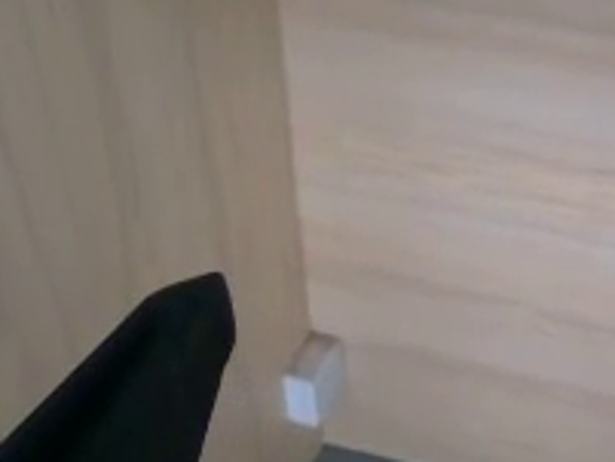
Where along the depth axis is point (524, 78), counting from the camera (centimeters)? Round it. Number only.
93
Compared with point (126, 44), is point (595, 442) farther from the camera? Yes or no?
yes
I need to know which of point (497, 383) and point (426, 59) is farther from the camera.
point (497, 383)
Point (524, 78) from point (227, 448), distance (centimeters)? Round it. Number only.
51
Please report the distance between the lens and point (331, 120). Report lengths in centimeters. Round it. Number only.
105
Guess how far point (227, 448) is from the lens. Report lengths in centimeters. Round it. Number only.
113
